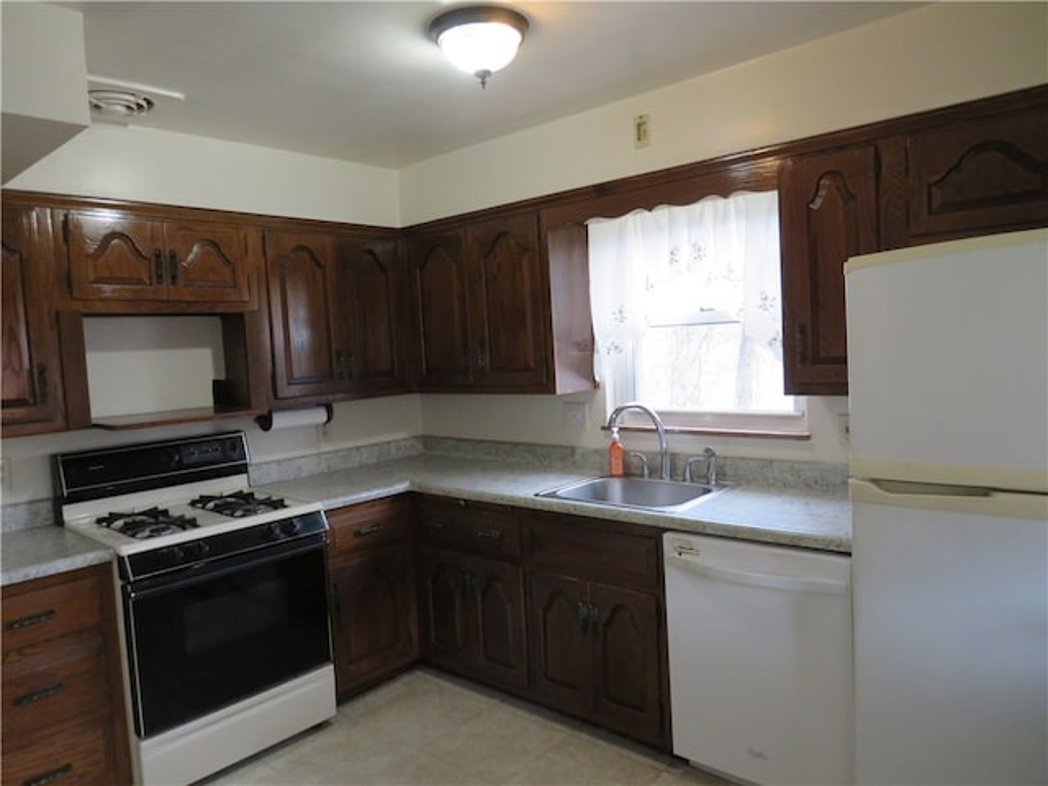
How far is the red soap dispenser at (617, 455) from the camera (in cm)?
305.1
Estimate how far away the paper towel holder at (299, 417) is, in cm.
322.1
